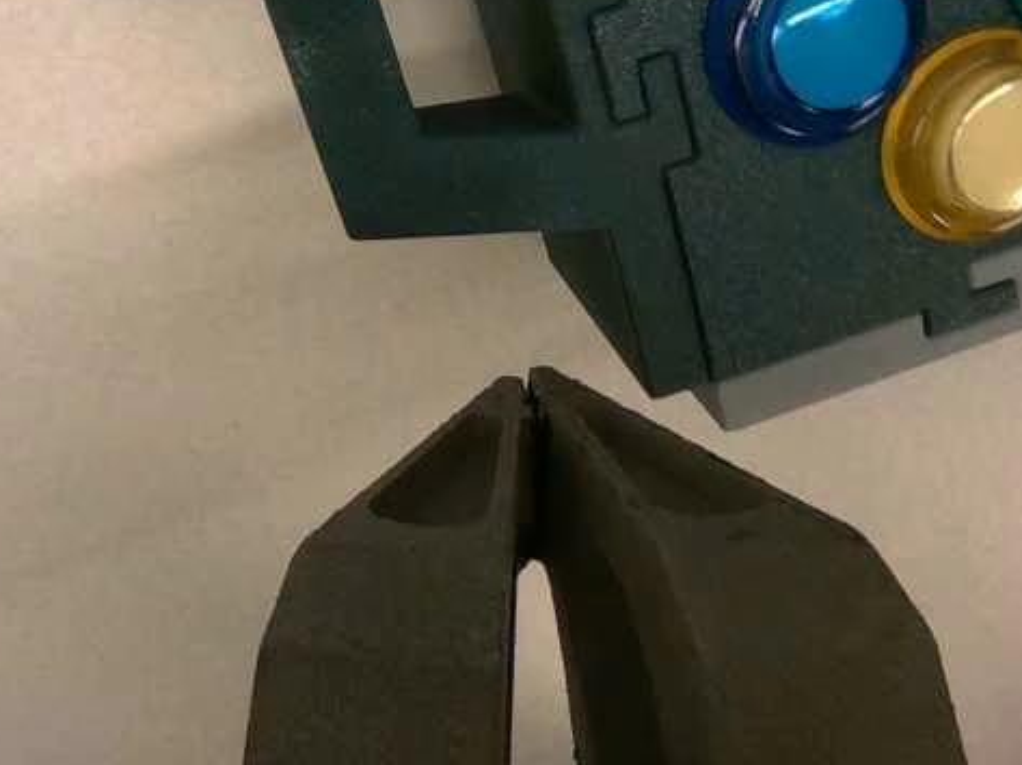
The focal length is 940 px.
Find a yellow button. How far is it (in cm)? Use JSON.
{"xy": [984, 126], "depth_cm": 14.1}
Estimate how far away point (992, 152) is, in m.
0.142
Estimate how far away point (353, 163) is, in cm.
13.8
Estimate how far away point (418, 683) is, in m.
0.069
